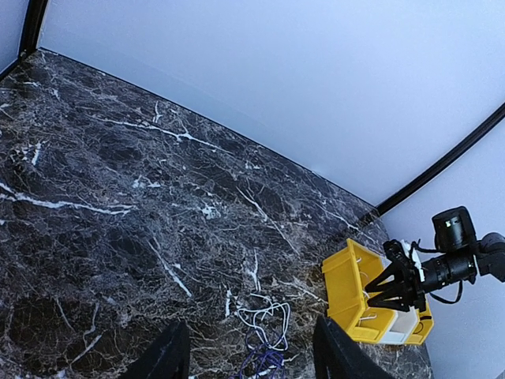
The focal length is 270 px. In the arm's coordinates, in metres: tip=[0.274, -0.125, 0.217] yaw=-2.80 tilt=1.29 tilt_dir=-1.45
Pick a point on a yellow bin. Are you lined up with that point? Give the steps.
Yellow bin: at (355, 266)
Going straight down, the gripper lands at: (124, 367)
Error right in the image: about 0.321 m
Error up in the image: about 0.186 m
Image right, in the arm's axes = (cos(yaw), sin(yaw)) = (cos(-2.80), sin(-2.80)) = (-0.942, -0.335)
Image up, in the arm's axes = (-sin(yaw), cos(yaw)) = (0.335, -0.942)
Move = error right * image right + error up * image up = 0.321 * (-0.942, -0.335) + 0.186 * (0.335, -0.942) = (-0.240, -0.283) m
Target = tip + move = (0.274, -0.125) + (-0.240, -0.283) = (0.034, -0.408) m
Length of the move = sqrt((-0.240)^2 + (-0.283)^2) = 0.371 m
Lined up (within 0.02 m)? 0.371 >= 0.02, so no
